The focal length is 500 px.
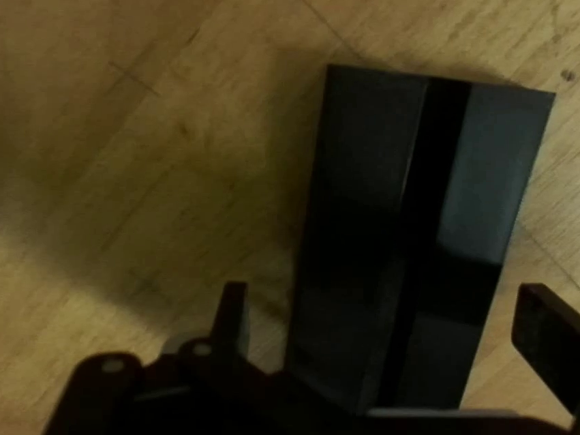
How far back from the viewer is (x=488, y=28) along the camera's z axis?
0.487 ft

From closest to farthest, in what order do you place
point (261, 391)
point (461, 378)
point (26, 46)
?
point (261, 391) → point (26, 46) → point (461, 378)

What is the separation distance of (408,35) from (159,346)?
0.422 feet

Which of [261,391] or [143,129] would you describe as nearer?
[261,391]

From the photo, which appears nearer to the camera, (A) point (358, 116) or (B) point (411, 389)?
(A) point (358, 116)

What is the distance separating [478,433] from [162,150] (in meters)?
0.111

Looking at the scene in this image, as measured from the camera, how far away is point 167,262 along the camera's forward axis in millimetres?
162

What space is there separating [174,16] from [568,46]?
0.382 ft

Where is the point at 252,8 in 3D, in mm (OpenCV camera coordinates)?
(-10, -58, 139)

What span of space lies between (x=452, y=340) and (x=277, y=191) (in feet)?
0.234

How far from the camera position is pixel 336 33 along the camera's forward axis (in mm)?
144

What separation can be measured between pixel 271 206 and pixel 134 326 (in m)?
0.062

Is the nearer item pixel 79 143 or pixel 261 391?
pixel 261 391

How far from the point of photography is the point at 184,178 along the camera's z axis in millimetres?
153

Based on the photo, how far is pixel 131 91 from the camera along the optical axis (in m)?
0.143

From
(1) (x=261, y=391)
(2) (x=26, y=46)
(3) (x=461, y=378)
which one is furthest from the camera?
(3) (x=461, y=378)

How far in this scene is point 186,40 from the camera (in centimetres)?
14.0

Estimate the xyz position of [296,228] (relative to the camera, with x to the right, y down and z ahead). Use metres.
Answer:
(0.002, 0.004, 0.163)

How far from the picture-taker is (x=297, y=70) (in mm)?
146

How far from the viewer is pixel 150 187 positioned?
15.3 cm

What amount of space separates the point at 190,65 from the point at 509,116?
0.088 metres

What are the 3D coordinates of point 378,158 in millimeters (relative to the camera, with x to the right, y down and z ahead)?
(24, -16, 137)

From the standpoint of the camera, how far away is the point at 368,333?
5.97 inches
